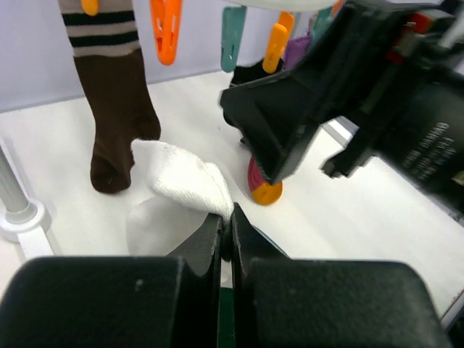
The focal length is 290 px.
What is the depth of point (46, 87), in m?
0.57
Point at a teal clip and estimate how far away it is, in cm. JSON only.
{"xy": [234, 16], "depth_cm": 24.8}
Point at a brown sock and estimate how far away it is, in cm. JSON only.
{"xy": [109, 59], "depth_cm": 29.8}
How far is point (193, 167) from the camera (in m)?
0.14
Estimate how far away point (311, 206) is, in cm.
52.1
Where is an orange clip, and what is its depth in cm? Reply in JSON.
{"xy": [164, 10], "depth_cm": 23.0}
